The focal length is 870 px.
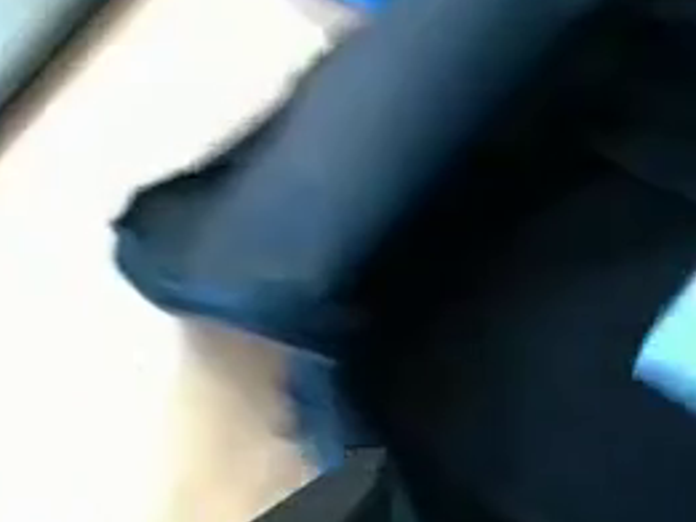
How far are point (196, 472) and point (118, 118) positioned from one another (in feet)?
0.907

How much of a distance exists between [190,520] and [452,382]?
5.06 inches

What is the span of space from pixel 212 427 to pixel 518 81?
0.208 meters

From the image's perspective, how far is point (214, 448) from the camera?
0.400 meters

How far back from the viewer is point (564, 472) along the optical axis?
0.325 m

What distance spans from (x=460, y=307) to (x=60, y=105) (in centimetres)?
35.3

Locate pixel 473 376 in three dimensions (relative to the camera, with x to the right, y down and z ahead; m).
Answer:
(0.054, 0.050, 0.366)

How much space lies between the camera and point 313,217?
1.073 ft

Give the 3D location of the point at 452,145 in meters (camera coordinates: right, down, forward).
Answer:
(0.040, -0.044, 0.330)

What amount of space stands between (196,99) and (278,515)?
1.674 feet

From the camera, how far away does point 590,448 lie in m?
0.327

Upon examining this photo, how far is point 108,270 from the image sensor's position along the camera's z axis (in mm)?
501

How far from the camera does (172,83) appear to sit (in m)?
0.589

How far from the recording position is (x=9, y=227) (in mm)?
555

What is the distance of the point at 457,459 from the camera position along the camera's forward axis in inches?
13.55

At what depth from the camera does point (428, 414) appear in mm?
363

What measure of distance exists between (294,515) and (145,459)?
0.347 metres

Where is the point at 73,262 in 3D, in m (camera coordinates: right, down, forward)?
(-0.152, 0.002, 0.515)
